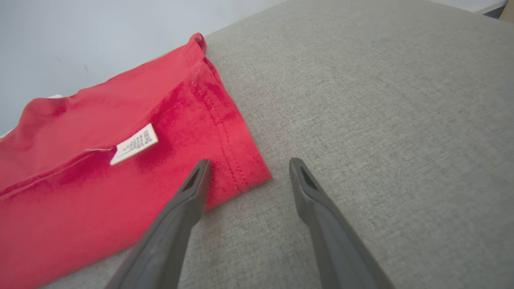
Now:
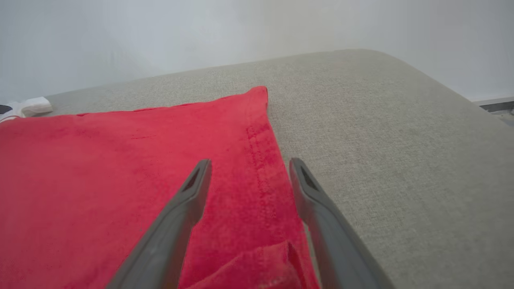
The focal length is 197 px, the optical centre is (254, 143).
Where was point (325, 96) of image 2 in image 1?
[295, 33]
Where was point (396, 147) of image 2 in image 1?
[370, 57]
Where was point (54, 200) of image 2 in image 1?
[55, 189]
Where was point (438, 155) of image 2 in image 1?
[412, 53]
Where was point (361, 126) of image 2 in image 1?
[333, 48]
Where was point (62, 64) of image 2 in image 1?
[36, 84]
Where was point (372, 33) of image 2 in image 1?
out of view
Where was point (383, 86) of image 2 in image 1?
[350, 12]
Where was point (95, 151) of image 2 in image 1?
[84, 139]
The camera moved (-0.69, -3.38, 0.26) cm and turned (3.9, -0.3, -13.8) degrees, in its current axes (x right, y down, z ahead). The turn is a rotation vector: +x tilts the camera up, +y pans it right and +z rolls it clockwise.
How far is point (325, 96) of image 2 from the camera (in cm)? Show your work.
Match in image 1: (295, 33)
Lens distortion: small
With the camera's turn undone = (295, 33) rotated by (-3.9, 0.3, 13.8) degrees = (317, 62)
Shift in y = 62 − 96 = -34 px
Pixels from centre = 62 − 143 = -81 px
Depth = (focal length × move down − pixels from centre × move ahead) ÷ shift = (197 × (-3.38) − (-81) × 0.26) ÷ (-34) = (-665.86 − (-21.06)) ÷ (-34) = -644.8 ÷ (-34) = 19.0 cm
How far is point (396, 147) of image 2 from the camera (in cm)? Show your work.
Match in image 1: (370, 57)
Lens distortion: small
With the camera's turn undone = (370, 57) rotated by (-3.9, 0.3, 13.8) degrees = (384, 101)
Shift in y = 101 − 147 = -46 px
Pixels from centre = 101 − 143 = -42 px
Depth = (focal length × move down − pixels from centre × move ahead) ÷ shift = (197 × (-3.38) − (-42) × 0.26) ÷ (-46) = (-665.86 − (-10.92)) ÷ (-46) = -654.94 ÷ (-46) = 14.2 cm
